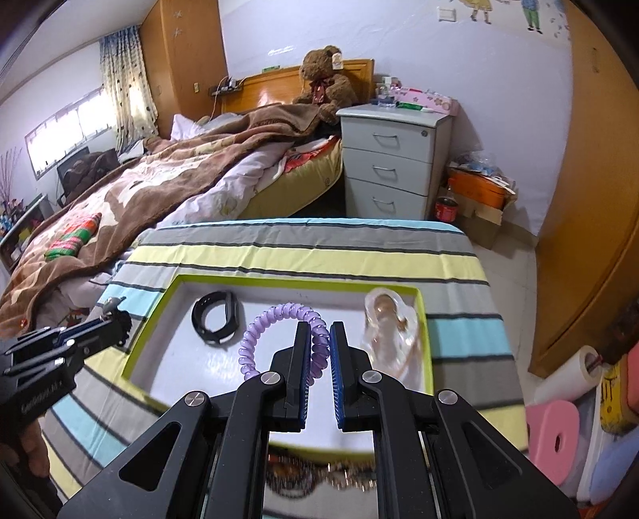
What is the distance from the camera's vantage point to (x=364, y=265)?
0.301 meters

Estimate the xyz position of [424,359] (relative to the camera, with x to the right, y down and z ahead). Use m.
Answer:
(0.088, 0.075, 0.179)

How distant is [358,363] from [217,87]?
2.386 metres

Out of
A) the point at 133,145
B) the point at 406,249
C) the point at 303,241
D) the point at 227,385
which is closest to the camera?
the point at 227,385

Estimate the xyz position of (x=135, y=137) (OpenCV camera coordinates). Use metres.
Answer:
(-1.932, -1.380, 1.787)

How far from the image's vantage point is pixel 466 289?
0.254 m

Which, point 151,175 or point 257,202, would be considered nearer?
point 257,202

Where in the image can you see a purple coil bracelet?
[276,331]

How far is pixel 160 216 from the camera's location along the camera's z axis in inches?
22.69

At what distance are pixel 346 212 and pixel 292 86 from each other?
3.229 ft

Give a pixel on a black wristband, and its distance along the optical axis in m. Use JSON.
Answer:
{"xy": [216, 317], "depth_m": 0.256}

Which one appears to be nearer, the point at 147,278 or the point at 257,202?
the point at 147,278

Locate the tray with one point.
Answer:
(425, 319)

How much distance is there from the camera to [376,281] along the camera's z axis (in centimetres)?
28.1

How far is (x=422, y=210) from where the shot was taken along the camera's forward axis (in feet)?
3.015

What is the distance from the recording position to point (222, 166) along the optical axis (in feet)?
2.626

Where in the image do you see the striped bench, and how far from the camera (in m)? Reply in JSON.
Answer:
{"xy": [280, 256], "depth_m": 0.328}

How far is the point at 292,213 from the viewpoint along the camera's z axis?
36.68 inches

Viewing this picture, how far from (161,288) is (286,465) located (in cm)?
28.4

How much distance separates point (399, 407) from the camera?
0.062 metres

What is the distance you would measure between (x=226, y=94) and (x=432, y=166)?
186.1 centimetres
